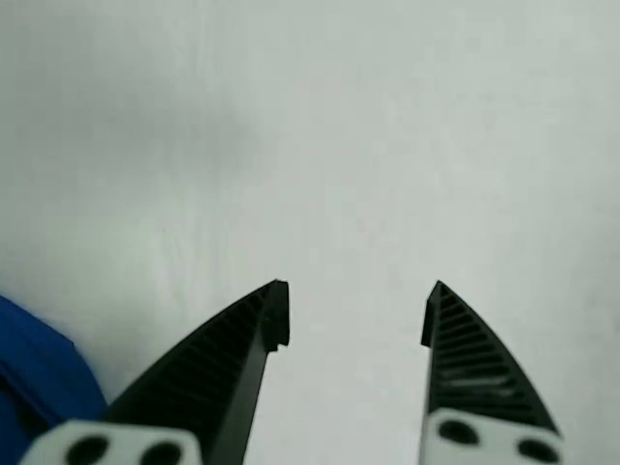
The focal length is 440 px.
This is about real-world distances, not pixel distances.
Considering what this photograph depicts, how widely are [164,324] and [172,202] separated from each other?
0.201 feet

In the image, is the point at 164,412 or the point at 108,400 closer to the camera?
the point at 164,412

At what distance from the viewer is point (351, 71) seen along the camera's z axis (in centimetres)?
19.8

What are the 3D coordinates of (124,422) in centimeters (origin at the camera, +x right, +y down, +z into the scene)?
(-3.3, 3.4, 7.9)

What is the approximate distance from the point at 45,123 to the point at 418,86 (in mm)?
173

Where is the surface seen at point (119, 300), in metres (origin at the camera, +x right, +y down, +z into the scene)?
(-0.094, 0.034, 0.218)

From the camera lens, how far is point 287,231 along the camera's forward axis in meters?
0.211

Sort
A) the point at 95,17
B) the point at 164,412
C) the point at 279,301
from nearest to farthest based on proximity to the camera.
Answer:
the point at 164,412 → the point at 279,301 → the point at 95,17

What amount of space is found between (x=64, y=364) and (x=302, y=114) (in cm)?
16.4

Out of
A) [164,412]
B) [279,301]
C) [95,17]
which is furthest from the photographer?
[95,17]

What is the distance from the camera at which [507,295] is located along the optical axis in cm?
21.5

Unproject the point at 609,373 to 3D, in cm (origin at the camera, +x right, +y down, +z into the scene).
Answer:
(15.2, 7.2, 22.1)

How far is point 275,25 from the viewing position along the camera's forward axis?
0.195 metres

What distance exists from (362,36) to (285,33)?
3.4 cm

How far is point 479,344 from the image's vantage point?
0.324ft

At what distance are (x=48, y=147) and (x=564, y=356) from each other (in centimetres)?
27.0

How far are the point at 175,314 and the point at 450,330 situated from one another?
0.153 meters

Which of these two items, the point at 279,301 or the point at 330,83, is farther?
the point at 330,83

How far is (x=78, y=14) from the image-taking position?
19.5 cm

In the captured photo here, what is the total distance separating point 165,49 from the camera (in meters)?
0.197

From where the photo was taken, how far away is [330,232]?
211 mm

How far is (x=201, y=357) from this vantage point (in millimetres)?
97
